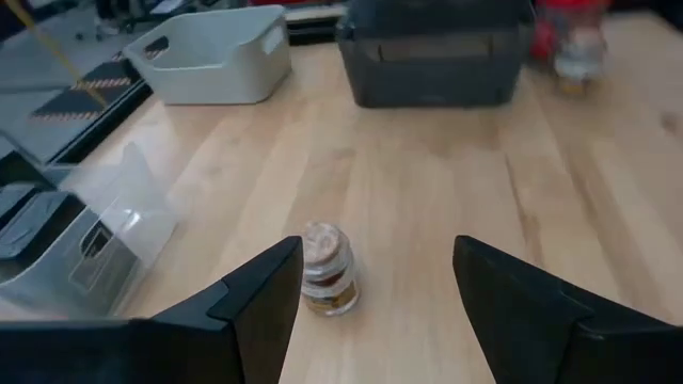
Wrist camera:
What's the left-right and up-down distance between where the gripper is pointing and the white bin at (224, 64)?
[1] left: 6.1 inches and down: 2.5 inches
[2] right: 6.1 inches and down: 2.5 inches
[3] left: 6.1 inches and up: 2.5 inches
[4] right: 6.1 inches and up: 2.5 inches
3
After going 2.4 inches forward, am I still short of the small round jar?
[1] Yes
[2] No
1
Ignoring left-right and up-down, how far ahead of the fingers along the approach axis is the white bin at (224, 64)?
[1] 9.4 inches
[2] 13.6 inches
2
